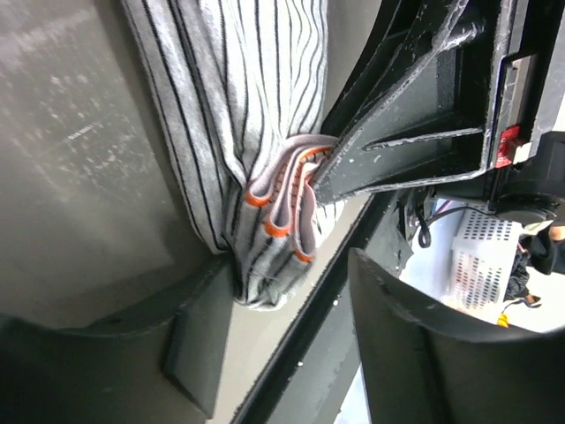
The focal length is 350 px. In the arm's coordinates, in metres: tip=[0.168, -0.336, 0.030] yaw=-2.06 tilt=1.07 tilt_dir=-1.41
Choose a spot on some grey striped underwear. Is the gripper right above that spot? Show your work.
Grey striped underwear: pixel (236, 68)
Going straight down, the gripper lands at: (250, 245)
Error right in the picture ≈ -0.030 m
Error up in the picture ≈ 0.073 m
Picture right, in the arm's axes = (cos(yaw), sin(yaw)) = (cos(-2.06), sin(-2.06)) = (-0.470, -0.883)
Picture up, in the arm's axes = (-sin(yaw), cos(yaw)) = (0.883, -0.470)
Move = error right × picture right + error up × picture up = -0.030 × (-0.470, -0.883) + 0.073 × (0.883, -0.470) = (0.079, -0.008) m
New position = tip + move = (0.168, -0.336) + (0.079, -0.008) = (0.247, -0.344) m
Length of the move = √(0.079² + (-0.008)²) = 0.079 m
Lined up (within 0.02 m)? 0.079 ≥ 0.02, so no
